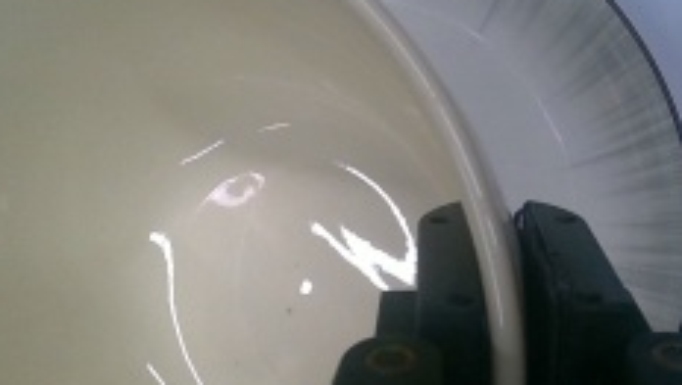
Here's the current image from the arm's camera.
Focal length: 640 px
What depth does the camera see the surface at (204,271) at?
18.9 cm.
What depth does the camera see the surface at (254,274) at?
18.5 cm.
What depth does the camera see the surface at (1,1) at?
13.9 cm.
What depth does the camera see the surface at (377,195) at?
17.1 cm.
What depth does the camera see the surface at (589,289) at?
7.4 cm.
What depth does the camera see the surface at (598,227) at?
16.5 cm.
